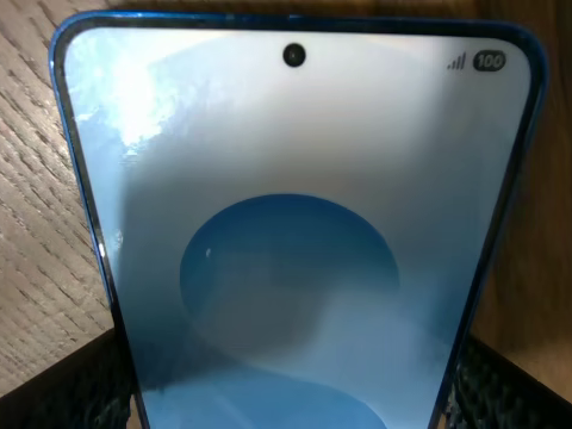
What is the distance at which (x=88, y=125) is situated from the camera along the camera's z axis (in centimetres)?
6.4

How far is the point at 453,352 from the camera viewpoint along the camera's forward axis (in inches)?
3.29

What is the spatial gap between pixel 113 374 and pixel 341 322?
0.165 ft

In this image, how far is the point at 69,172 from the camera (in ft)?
0.25

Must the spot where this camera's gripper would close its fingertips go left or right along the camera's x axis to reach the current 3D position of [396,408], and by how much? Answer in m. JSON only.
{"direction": "right", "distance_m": 0.025}

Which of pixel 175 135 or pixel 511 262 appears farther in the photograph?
pixel 511 262

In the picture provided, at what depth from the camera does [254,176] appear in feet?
0.22

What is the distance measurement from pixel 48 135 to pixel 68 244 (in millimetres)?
24

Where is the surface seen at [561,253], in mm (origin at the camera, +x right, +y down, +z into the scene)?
(60, 8, 83)

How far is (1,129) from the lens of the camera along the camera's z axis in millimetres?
72

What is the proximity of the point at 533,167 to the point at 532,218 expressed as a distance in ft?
0.04

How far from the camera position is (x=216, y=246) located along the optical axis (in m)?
0.07

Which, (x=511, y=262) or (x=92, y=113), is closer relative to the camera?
(x=92, y=113)

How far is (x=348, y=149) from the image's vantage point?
0.06 meters

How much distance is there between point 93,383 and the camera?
0.08 metres

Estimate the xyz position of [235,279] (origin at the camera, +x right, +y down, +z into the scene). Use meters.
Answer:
(-0.010, 0.013, 0.076)

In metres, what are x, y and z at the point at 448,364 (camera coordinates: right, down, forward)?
(0.037, 0.034, 0.086)

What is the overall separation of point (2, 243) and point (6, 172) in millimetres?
18

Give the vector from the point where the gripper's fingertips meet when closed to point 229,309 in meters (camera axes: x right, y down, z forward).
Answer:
(-0.012, -0.015, -0.016)

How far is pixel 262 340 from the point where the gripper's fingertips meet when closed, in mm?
16

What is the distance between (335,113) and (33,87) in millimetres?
53

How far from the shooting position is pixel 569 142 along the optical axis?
71 millimetres

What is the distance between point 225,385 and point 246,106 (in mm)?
62
